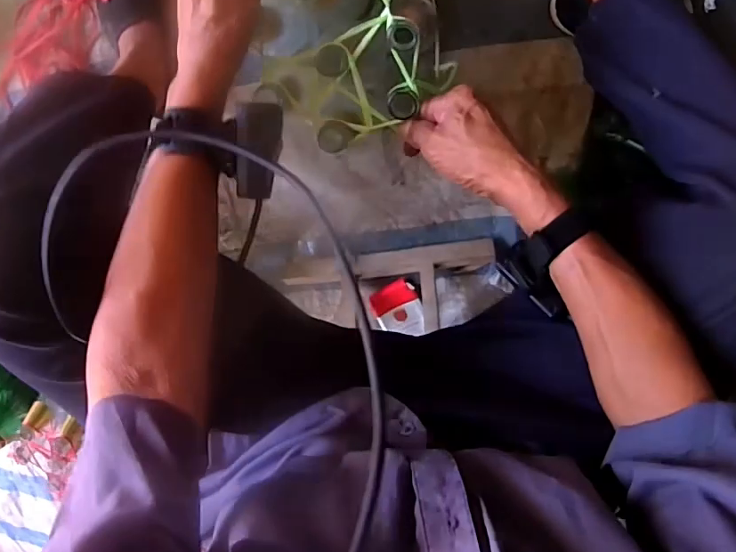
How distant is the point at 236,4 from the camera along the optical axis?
37.4cm

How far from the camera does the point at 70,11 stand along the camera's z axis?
616mm

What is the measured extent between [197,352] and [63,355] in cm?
9.8

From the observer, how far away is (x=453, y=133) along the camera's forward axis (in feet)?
1.309

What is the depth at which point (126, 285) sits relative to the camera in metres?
0.317

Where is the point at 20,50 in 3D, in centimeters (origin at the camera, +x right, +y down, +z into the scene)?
(-50.5, -32.5, 63.5)

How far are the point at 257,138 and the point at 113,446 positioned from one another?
0.230m

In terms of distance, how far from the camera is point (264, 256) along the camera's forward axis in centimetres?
78.6

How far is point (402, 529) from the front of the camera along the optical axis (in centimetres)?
26.6

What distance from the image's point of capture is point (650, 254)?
38.2 centimetres

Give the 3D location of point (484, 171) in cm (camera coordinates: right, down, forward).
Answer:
(8.5, -7.4, 38.9)

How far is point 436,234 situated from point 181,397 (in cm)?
51.7

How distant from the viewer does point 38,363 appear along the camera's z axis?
1.078 feet

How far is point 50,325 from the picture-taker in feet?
1.041

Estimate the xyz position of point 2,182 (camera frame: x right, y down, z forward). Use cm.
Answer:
(-24.8, -6.0, 31.1)
